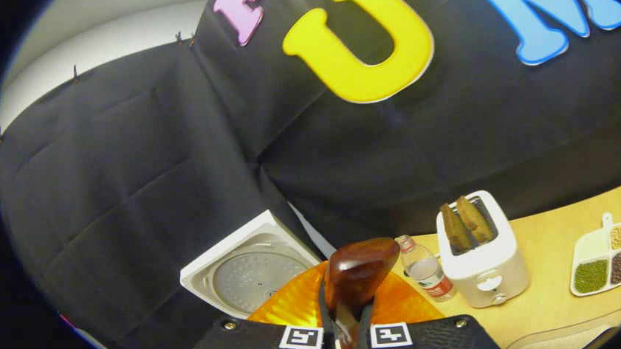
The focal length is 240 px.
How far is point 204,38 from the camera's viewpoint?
27.95 inches

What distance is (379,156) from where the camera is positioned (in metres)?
0.554

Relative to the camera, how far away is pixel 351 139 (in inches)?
22.52

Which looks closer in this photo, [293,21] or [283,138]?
[293,21]

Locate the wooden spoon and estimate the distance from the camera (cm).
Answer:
(357, 271), 8.1 cm

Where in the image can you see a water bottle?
(423, 268)

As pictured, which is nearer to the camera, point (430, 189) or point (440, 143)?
point (440, 143)

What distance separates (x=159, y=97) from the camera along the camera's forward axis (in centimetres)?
83.1

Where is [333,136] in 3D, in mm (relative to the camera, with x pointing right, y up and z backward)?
(57, 109, -594)

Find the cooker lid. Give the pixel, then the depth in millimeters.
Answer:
(245, 269), 355 millimeters

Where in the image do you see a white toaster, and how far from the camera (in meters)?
[482,253], 0.265 meters

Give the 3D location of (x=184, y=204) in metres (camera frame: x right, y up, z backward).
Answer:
(-0.608, -0.170, -1.020)

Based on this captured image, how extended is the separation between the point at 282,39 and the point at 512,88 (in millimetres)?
551

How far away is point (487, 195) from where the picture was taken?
367 millimetres

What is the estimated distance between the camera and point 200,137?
789mm

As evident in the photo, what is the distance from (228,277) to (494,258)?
0.412 m

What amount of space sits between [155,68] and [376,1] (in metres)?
0.978

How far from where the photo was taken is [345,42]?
449mm

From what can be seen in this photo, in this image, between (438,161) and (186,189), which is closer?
(438,161)

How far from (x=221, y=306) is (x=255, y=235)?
0.594ft

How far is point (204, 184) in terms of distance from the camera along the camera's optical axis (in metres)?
0.877
